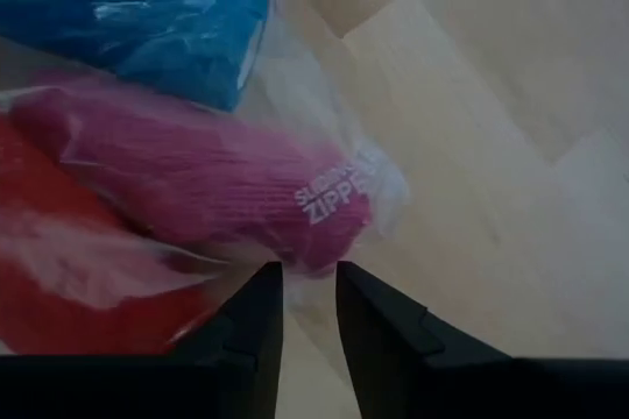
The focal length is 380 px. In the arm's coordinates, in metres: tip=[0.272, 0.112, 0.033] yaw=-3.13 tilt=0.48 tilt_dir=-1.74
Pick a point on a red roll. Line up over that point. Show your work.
Red roll: pixel (1, 268)
Spot straight below the gripper: (291, 270)
Gap right in the picture ≈ -0.090 m
Gap up in the picture ≈ 0.002 m
Picture right, in the arm's axes = (cos(yaw), sin(yaw)) = (cos(-3.13), sin(-3.13)) = (-1.000, -0.012)
Picture up, in the arm's axes = (-sin(yaw), cos(yaw)) = (0.012, -1.000)
Move = gap right × picture right + gap up × picture up = -0.090 × (-1.000, -0.012) + 0.002 × (0.012, -1.000) = (0.090, -0.001) m
Target = tip + move = (0.272, 0.112) + (0.090, -0.001) = (0.362, 0.111) m
Length of the move = √(0.090² + (-0.001)²) = 0.090 m
Already lined up (within 0.02 m)? 0.090 ≥ 0.02, so no
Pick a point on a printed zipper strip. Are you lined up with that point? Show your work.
Printed zipper strip: pixel (333, 185)
Spot straight below the gripper: (291, 270)
Gap right in the picture ≈ 0.006 m
Gap up in the picture ≈ 0.026 m
Picture right, in the arm's axes = (cos(yaw), sin(yaw)) = (cos(-3.13), sin(-3.13)) = (-1.000, -0.012)
Picture up, in the arm's axes = (-sin(yaw), cos(yaw)) = (0.012, -1.000)
Move = gap right × picture right + gap up × picture up = 0.006 × (-1.000, -0.012) + 0.026 × (0.012, -1.000) = (-0.006, -0.026) m
Target = tip + move = (0.272, 0.112) + (-0.006, -0.026) = (0.266, 0.086) m
Length of the move = √((-0.006)² + (-0.026)²) = 0.027 m
Lined up (within 0.02 m)? 0.027 ≥ 0.02, so no
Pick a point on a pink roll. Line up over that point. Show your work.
Pink roll: pixel (200, 175)
Spot straight below the gripper: (291, 270)
Gap right in the picture ≈ -0.032 m
Gap up in the picture ≈ 0.029 m
Picture right, in the arm's axes = (cos(yaw), sin(yaw)) = (cos(-3.13), sin(-3.13)) = (-1.000, -0.012)
Picture up, in the arm's axes = (-sin(yaw), cos(yaw)) = (0.012, -1.000)
Move = gap right × picture right + gap up × picture up = -0.032 × (-1.000, -0.012) + 0.029 × (0.012, -1.000) = (0.032, -0.029) m
Target = tip + move = (0.272, 0.112) + (0.032, -0.029) = (0.304, 0.083) m
Length of the move = √(0.032² + (-0.029)²) = 0.043 m
Already lined up (within 0.02 m)? 0.043 ≥ 0.02, so no
